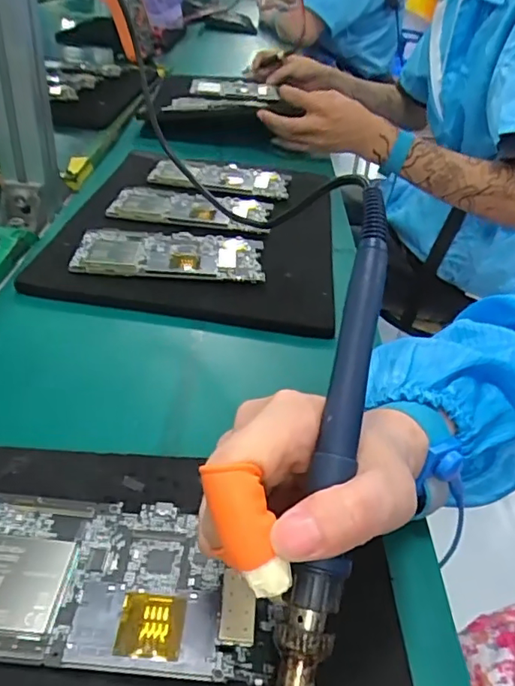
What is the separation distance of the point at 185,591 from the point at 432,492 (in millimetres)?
130

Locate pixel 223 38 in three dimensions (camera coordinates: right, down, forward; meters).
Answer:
(-0.112, -0.998, 1.759)

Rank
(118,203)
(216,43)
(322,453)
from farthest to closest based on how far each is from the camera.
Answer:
(216,43) → (118,203) → (322,453)

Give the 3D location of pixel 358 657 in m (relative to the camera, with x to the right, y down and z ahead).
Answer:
(0.041, 0.129, 0.219)

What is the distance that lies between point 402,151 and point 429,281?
23.8 centimetres

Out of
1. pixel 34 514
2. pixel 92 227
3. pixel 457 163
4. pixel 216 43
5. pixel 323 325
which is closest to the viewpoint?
pixel 34 514

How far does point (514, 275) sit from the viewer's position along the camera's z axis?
89.8 cm

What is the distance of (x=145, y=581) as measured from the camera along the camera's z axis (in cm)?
23.2

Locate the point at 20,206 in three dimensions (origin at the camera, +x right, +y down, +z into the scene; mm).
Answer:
(-217, -125, 492)

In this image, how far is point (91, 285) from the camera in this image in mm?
419

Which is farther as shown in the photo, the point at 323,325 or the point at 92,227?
the point at 92,227

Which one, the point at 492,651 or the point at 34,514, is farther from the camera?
the point at 492,651

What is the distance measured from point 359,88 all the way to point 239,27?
3.355 ft

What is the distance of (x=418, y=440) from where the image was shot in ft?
0.854

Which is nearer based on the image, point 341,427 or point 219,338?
point 341,427

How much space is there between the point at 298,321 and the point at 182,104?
60.1 centimetres

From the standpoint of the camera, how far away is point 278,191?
0.593m

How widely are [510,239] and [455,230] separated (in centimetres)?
8.7

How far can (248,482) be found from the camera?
173 millimetres

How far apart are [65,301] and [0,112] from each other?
0.606 ft

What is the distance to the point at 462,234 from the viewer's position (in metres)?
0.873

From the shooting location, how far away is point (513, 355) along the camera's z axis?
1.079 ft

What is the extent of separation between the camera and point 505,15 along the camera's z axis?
2.212 ft
